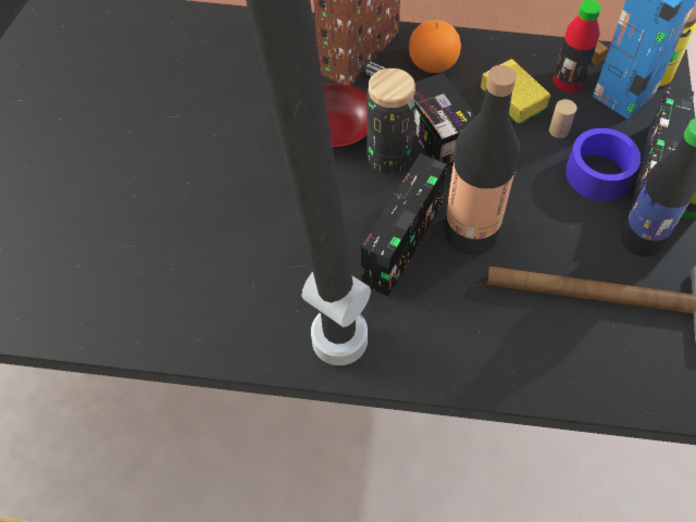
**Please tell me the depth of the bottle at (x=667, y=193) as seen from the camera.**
From where the picture was taken, the bottle at (x=667, y=193) is about 36.8in away.

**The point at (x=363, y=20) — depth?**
The depth of the point at (x=363, y=20) is 45.6in.

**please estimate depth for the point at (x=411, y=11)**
From the lens, the point at (x=411, y=11) is about 66.4in away.

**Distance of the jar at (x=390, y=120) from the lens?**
Measured from the camera, the jar at (x=390, y=120) is 40.7in away.

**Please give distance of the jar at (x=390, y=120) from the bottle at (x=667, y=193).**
Measured point to point, the jar at (x=390, y=120) and the bottle at (x=667, y=193) are 14.3in apart.

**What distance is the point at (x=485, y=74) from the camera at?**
From where the picture was taken, the point at (x=485, y=74) is about 46.8in away.

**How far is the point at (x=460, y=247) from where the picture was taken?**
From the lens, the point at (x=460, y=247) is about 41.4in away.

